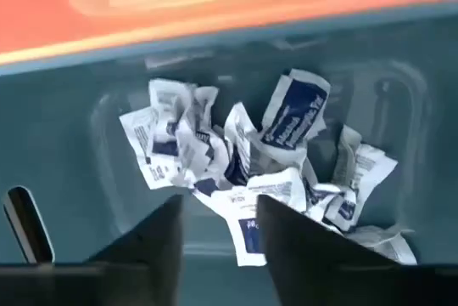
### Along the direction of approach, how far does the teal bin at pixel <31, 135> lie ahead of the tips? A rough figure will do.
3 centimeters

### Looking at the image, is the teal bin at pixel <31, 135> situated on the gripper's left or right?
Left

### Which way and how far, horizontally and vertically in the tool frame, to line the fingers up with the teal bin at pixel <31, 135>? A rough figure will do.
Left: 9 centimeters, then up: 2 centimeters

